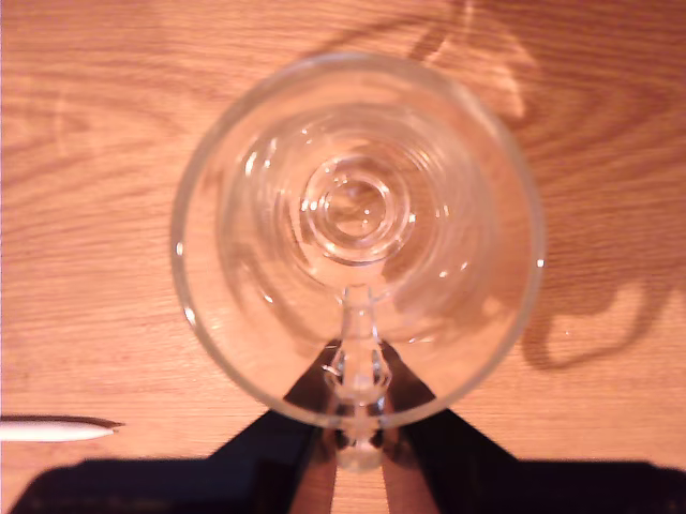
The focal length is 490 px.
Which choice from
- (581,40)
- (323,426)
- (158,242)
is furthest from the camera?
(158,242)

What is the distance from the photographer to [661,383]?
0.648ft

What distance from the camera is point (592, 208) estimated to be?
0.189 metres

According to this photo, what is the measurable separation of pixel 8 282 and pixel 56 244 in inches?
1.12

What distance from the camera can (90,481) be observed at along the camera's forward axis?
5.5 centimetres

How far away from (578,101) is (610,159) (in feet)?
0.082

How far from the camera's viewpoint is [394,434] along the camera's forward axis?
0.315 feet

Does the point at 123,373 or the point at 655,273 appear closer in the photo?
the point at 655,273

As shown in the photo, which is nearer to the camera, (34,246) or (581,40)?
(581,40)

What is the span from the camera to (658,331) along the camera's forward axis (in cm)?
19.4

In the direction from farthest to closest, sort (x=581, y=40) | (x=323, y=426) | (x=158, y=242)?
(x=158, y=242)
(x=581, y=40)
(x=323, y=426)

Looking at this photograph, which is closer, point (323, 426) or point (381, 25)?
point (323, 426)

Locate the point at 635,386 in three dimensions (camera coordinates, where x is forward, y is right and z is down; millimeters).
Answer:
(198, 116, 52)

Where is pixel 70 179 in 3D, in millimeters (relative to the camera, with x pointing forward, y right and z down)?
(200, -114, -32)

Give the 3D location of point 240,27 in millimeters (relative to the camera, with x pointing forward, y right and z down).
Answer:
(187, -41, -88)

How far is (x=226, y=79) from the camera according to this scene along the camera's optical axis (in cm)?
19.0

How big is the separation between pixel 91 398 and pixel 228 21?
0.169 m

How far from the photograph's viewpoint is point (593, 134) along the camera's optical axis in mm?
185

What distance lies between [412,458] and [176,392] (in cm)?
15.6

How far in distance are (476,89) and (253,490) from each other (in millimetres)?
169

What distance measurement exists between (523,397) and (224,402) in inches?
4.97

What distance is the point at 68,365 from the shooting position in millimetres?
213

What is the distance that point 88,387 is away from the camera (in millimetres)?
214
